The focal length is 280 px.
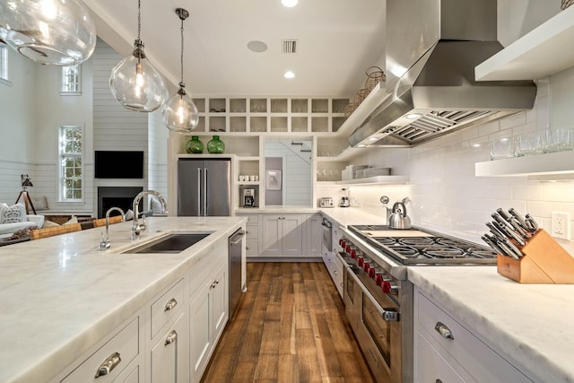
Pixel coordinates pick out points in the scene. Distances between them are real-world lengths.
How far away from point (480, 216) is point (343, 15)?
2160 millimetres

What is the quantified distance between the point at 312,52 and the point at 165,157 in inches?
233

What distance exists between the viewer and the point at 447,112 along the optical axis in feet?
5.24

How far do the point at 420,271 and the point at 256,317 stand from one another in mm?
1901

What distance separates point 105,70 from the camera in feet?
25.0

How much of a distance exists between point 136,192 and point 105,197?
86cm

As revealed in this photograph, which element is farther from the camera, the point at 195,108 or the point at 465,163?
the point at 195,108

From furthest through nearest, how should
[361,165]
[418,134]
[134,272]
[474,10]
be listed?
[361,165] → [418,134] → [474,10] → [134,272]

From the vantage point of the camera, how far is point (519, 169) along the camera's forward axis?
1021 millimetres

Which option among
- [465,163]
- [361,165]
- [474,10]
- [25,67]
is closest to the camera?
[474,10]

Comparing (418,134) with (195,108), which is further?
(195,108)

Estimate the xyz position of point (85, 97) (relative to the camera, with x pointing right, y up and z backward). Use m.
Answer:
(-5.65, 2.64, -7.90)

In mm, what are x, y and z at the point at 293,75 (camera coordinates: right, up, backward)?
(96, 1656, -4031)

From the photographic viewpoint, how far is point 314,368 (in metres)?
1.93

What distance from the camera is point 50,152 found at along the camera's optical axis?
7.92m

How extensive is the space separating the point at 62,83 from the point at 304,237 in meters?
8.30

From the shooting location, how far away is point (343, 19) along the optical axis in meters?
2.73

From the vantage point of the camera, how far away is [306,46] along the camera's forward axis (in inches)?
126

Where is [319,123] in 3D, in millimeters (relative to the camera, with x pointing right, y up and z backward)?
(582, 1213, -5012)

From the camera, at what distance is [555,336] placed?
0.64 meters

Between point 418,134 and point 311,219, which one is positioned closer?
point 418,134

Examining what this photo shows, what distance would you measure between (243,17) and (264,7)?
0.25m

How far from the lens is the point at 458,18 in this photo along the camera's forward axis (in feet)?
4.84
